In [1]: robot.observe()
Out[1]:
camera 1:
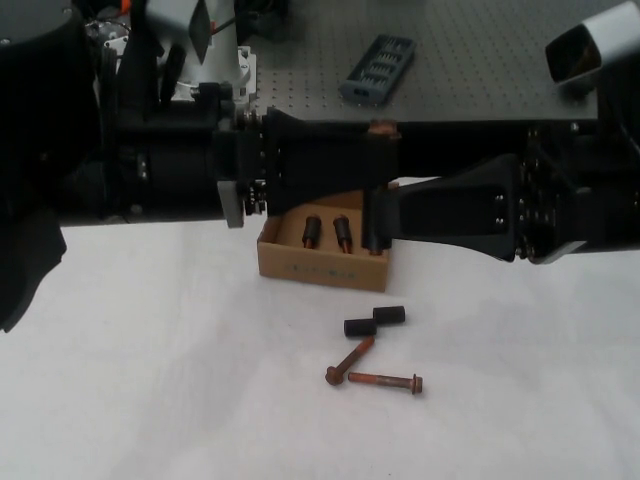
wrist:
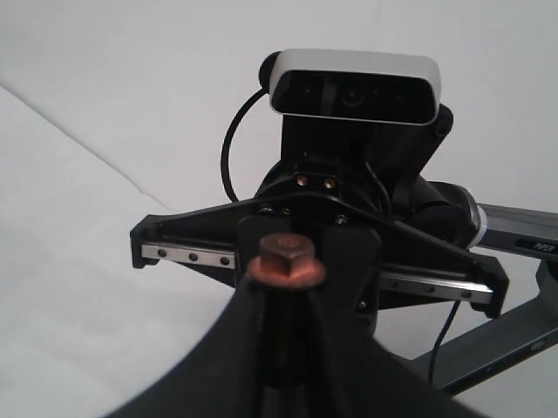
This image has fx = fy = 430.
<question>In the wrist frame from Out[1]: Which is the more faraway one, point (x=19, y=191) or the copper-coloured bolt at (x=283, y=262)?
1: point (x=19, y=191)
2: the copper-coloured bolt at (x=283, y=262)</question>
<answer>1</answer>
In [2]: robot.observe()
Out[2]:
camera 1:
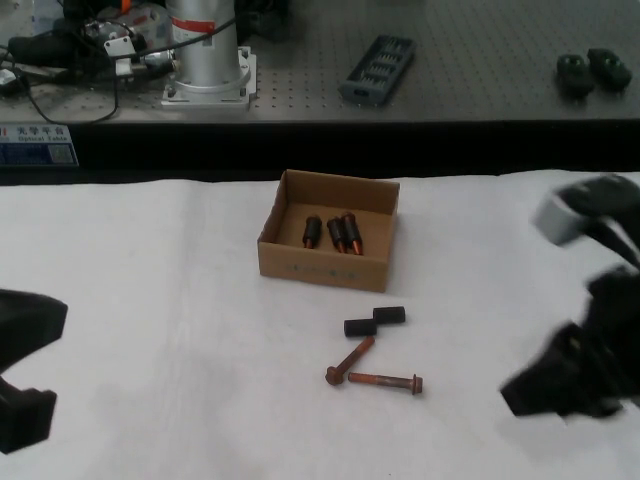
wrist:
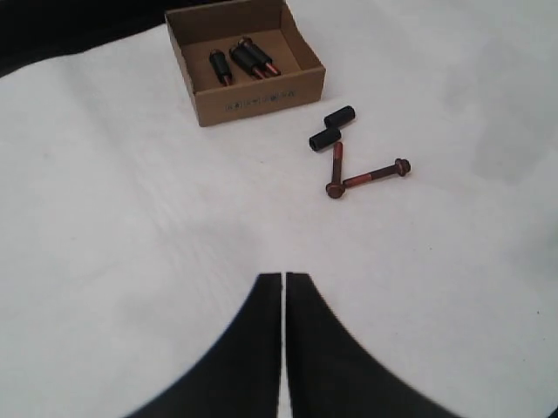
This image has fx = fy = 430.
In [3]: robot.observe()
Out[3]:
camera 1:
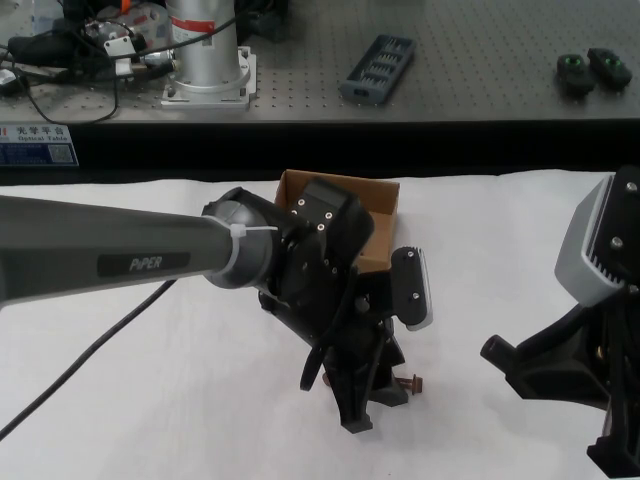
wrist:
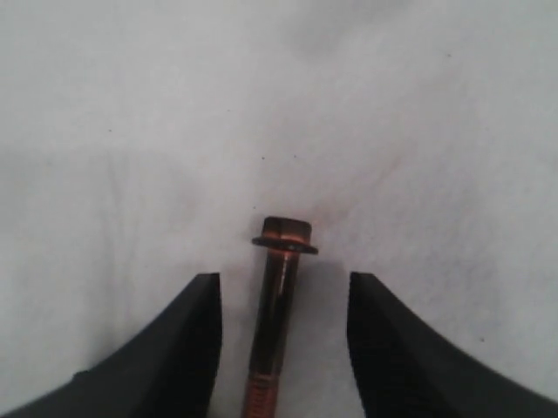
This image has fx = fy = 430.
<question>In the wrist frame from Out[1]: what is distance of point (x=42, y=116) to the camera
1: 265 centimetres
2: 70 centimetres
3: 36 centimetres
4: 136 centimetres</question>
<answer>2</answer>
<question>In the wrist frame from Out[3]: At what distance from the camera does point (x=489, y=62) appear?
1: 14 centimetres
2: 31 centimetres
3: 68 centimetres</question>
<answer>1</answer>
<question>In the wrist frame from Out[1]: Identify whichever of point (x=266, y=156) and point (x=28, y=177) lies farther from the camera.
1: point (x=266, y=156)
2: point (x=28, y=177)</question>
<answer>1</answer>
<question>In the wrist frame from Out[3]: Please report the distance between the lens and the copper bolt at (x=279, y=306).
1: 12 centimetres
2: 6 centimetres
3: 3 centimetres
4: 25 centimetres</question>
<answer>1</answer>
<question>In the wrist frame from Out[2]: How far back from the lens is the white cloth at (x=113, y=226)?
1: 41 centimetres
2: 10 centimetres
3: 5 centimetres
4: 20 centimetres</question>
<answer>1</answer>
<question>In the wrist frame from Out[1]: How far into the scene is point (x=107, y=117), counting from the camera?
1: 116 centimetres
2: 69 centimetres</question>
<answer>2</answer>
